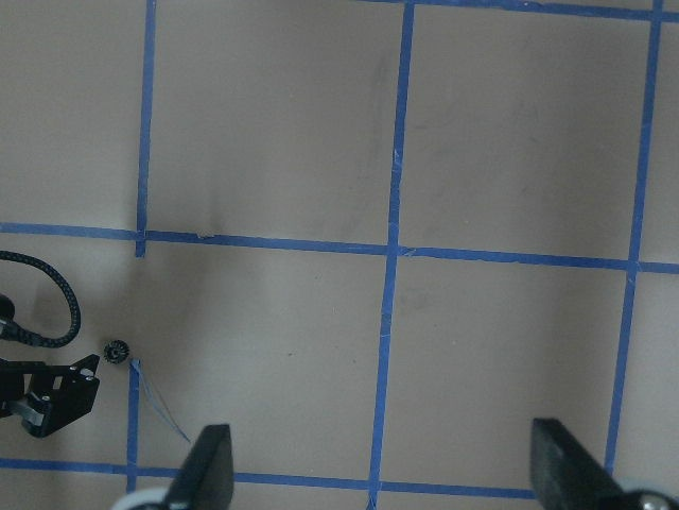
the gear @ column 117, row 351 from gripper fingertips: 403 millimetres
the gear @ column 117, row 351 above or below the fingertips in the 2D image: above
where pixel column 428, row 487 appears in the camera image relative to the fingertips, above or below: below
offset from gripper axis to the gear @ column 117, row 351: 235 millimetres left; 73 millimetres down
